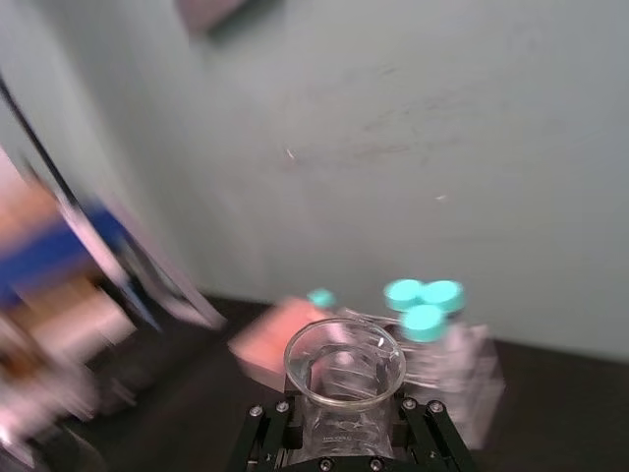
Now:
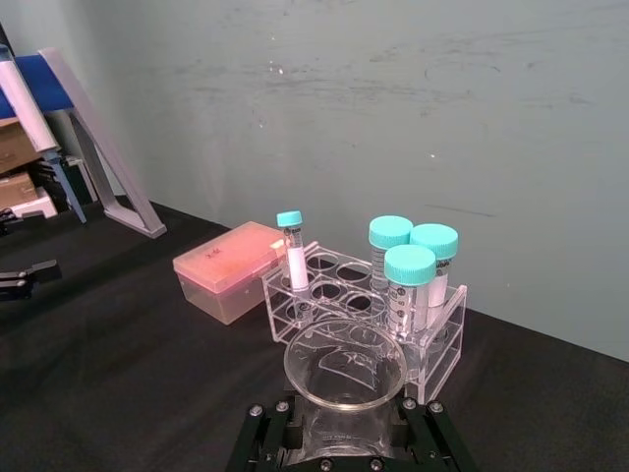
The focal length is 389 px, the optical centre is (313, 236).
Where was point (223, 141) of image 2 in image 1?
[255, 223]
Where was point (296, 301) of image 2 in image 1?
hidden
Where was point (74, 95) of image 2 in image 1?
[132, 228]
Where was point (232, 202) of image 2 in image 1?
[275, 274]
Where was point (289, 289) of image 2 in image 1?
hidden
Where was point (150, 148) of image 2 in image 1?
[194, 243]
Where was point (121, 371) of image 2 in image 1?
[213, 458]
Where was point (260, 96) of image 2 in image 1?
[278, 179]
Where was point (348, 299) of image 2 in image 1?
hidden
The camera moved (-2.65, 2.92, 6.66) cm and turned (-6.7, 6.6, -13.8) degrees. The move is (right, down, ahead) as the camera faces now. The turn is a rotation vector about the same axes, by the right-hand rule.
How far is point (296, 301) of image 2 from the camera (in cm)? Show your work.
In image 1: hidden, so can't triangulate
Depth ≈ 34.6 cm
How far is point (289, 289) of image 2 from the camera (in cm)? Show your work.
In image 1: hidden, so can't triangulate
Depth ≈ 34.0 cm
